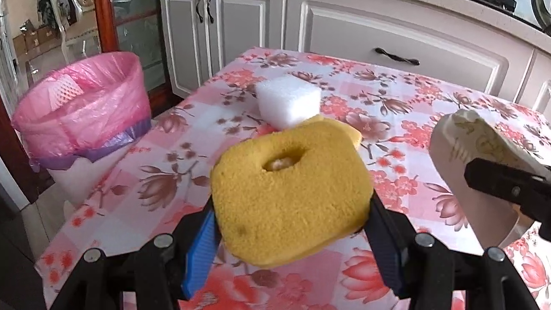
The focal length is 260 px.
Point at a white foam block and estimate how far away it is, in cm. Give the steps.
Location: (289, 100)
Endpoints: (259, 109), (321, 91)
Size in pixels = √((321 - 259)² + (109 - 91)²) = 65 px
Physical size ≈ 8.4 cm
Distance = focal length × physical size / size in pixels = 260 × 8.4 / 65 = 33.6 cm
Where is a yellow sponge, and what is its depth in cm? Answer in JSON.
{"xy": [291, 198], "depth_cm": 9.6}
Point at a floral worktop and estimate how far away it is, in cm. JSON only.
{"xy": [422, 118], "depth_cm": 38.8}
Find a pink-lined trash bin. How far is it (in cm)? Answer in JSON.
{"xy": [84, 110], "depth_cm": 23.0}
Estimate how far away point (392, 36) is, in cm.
63.6
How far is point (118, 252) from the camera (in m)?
0.18
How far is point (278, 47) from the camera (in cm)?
85.2
